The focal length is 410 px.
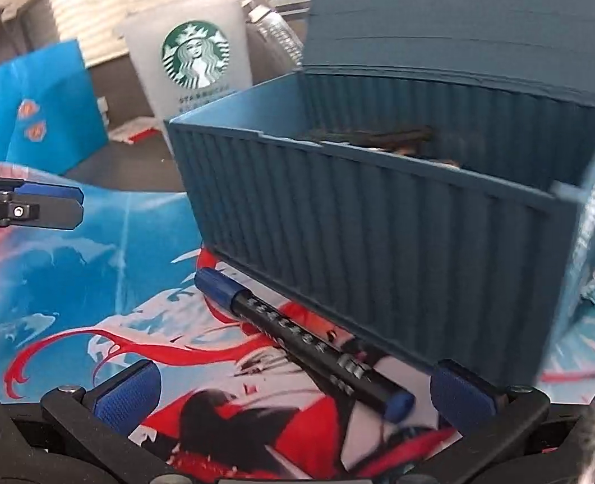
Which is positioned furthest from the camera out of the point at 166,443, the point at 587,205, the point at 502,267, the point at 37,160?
the point at 37,160

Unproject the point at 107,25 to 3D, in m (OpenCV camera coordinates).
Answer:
(-0.364, -0.423, 0.672)

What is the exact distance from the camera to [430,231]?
0.129 m

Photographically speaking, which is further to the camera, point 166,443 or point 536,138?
point 536,138

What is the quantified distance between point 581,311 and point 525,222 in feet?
0.377

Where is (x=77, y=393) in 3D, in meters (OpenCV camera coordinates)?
(-0.053, 0.036, 0.086)

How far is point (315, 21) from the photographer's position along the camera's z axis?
0.881 ft

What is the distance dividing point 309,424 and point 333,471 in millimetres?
24

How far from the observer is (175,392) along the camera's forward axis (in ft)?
0.596

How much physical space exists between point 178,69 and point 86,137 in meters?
0.290

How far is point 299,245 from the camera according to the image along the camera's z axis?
0.191 meters

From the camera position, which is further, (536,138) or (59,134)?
(59,134)

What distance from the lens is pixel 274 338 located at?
0.630 ft

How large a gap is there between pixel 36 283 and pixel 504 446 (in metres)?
0.342

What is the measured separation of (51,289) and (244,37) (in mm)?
327

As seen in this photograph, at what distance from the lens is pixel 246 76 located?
17.65 inches

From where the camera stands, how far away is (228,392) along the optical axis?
0.177 m

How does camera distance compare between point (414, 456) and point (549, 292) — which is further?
point (414, 456)

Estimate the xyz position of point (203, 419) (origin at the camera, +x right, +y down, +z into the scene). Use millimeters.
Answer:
(-40, 76, 166)

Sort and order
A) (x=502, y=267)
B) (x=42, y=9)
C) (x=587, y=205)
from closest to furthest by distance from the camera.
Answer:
(x=587, y=205)
(x=502, y=267)
(x=42, y=9)

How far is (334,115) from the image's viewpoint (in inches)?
11.04

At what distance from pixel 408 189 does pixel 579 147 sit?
0.112 metres

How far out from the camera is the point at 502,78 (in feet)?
0.600
